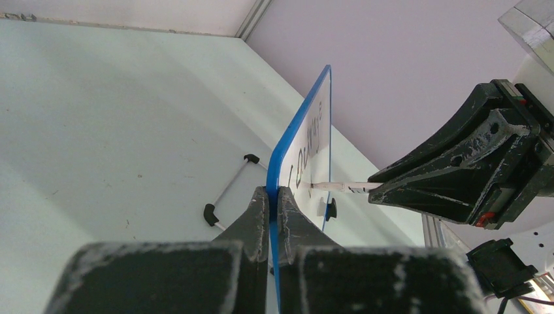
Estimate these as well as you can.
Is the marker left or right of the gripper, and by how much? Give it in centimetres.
Right: 5.9 centimetres.

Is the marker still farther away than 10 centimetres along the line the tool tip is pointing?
No.

